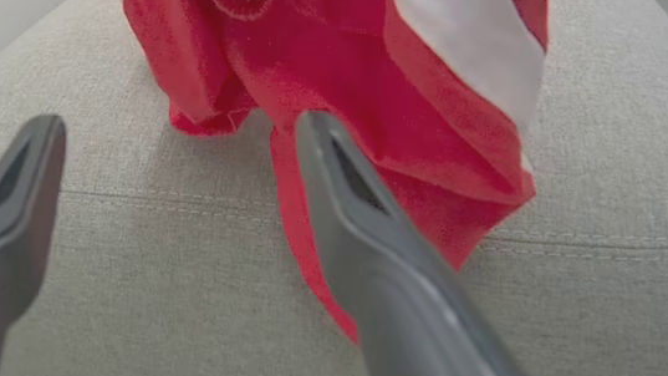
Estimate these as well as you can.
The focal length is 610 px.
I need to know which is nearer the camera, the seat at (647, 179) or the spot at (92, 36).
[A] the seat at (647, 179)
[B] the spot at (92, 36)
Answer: [A]
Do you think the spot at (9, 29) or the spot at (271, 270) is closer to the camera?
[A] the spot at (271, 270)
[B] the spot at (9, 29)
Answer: [A]
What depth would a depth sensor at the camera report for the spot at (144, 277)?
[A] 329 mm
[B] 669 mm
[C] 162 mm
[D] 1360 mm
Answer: [A]
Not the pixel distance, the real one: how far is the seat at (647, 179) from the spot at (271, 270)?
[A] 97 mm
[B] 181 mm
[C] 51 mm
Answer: [B]
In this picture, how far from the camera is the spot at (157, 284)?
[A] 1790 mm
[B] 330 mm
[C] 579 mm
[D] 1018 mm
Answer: [B]
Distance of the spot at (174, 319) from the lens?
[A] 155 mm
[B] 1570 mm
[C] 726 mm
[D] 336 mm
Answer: [D]
